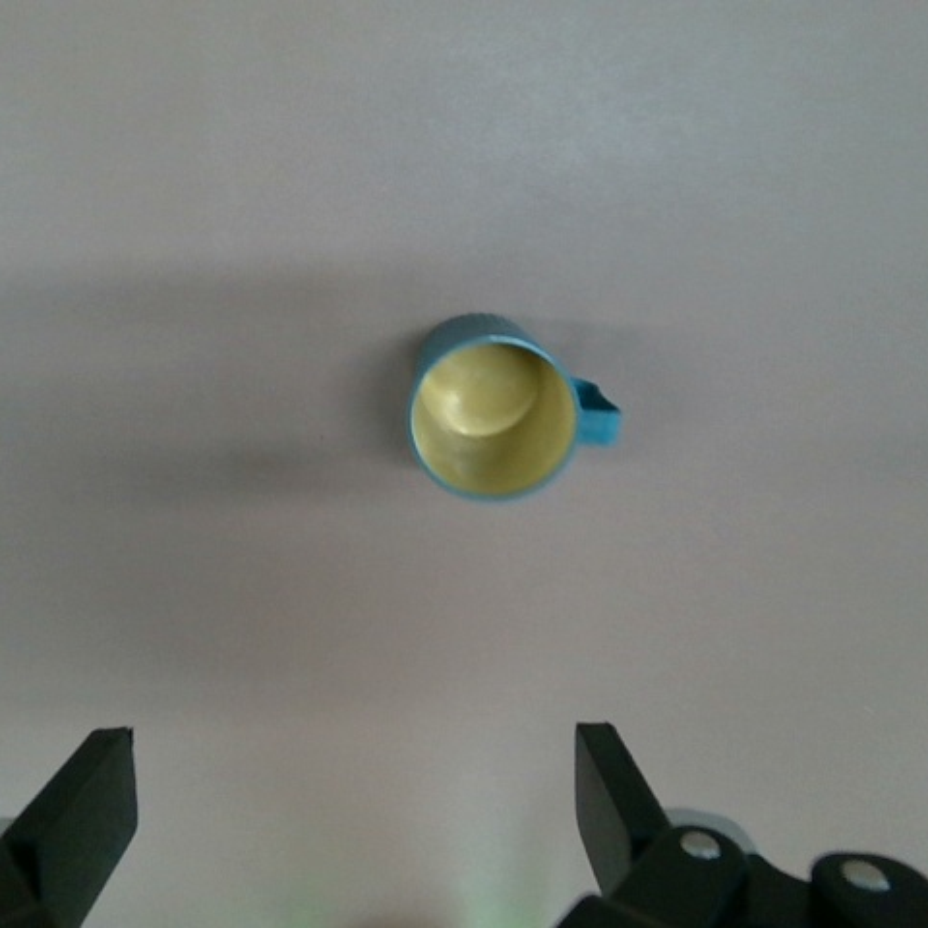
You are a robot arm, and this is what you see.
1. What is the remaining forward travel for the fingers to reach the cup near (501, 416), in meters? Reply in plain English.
The remaining forward travel before the fingers are even with the cup near (501, 416) is 0.291 m.
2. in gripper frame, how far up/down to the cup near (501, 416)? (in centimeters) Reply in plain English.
The up/down offset of the cup near (501, 416) from the tool axis, in the gripper's frame, is 5.6 cm up.
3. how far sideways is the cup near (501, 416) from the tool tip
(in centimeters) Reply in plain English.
The TCP must translate sideways to align with the cup near (501, 416), by 7.1 cm to the right.
